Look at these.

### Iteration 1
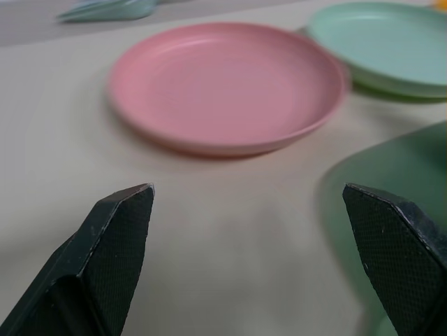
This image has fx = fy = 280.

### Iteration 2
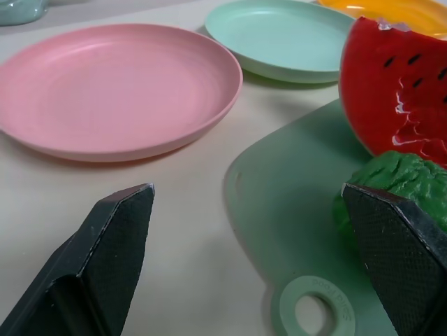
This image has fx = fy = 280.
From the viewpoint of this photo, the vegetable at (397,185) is 118 mm away.
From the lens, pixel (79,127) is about 210 mm away.
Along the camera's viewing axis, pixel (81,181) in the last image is 178 mm out.
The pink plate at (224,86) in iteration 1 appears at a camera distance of 256 mm.
